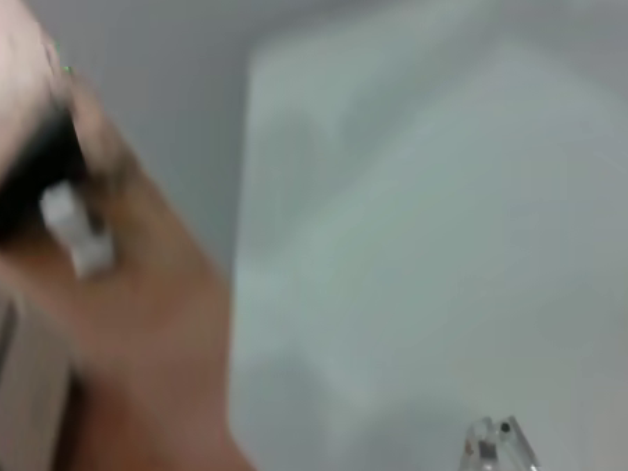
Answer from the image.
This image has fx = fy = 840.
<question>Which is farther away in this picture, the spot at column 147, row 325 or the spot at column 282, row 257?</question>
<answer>The spot at column 147, row 325</answer>
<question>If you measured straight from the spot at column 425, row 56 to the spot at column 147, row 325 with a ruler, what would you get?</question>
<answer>93.1 cm</answer>
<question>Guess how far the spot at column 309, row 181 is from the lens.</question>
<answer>55.7 cm</answer>
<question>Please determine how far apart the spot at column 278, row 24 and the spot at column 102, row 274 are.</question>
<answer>94.1 cm</answer>
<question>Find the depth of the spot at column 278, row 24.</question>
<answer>74.4 cm</answer>
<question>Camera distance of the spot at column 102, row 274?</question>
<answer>157.4 cm</answer>
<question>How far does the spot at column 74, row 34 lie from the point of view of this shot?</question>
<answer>72.9 cm</answer>
